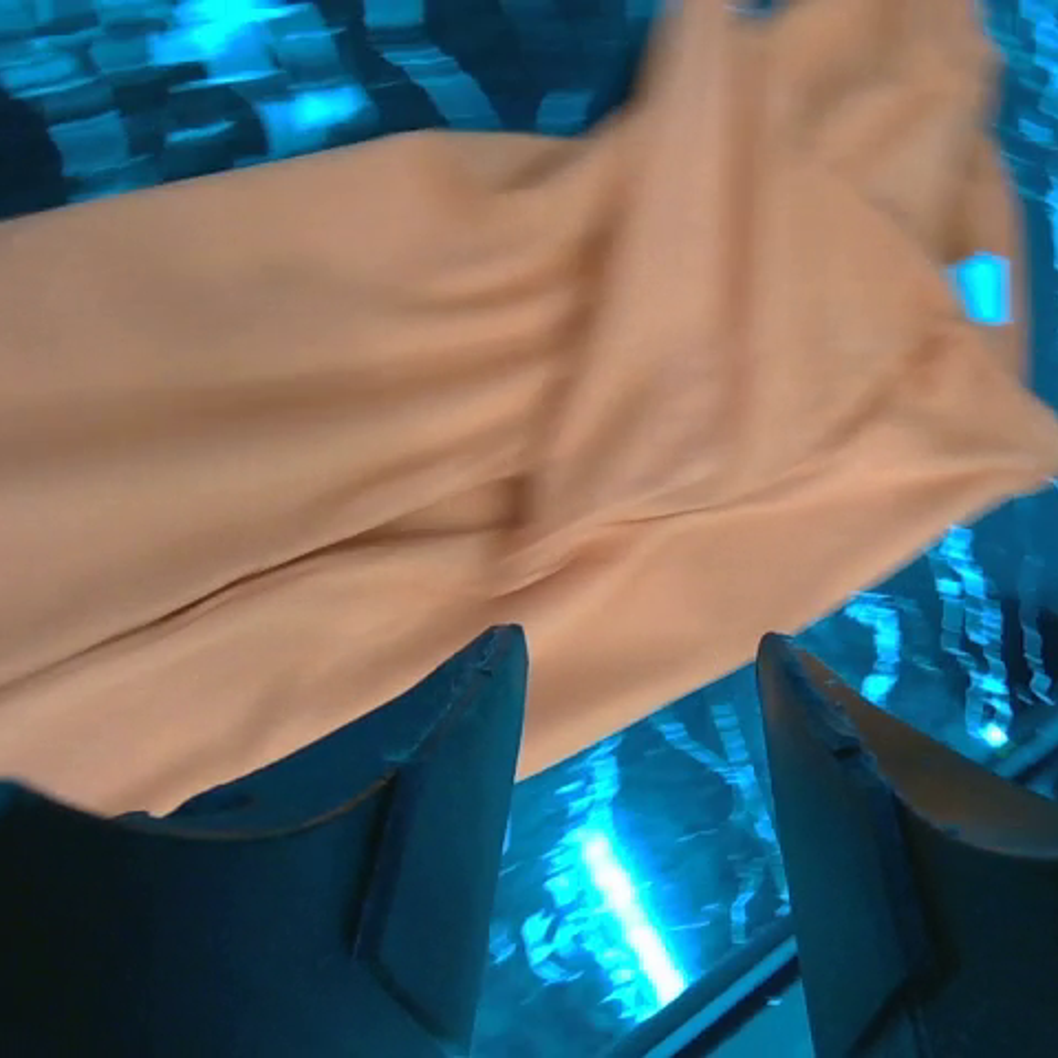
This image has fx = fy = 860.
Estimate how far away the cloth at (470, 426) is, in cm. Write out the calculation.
Physical size ≈ 19.8 cm
Opposite edges: (381, 141), (573, 751)
Apparent size = √((573 − 381)² + (751 − 141)²) = 640 px
Depth = focal length × physical size / apparent size = 860 × 19.8 / 640 = 26.6 cm
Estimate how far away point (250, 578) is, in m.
0.242
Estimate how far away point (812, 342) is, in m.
0.310
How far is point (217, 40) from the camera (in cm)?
21.4
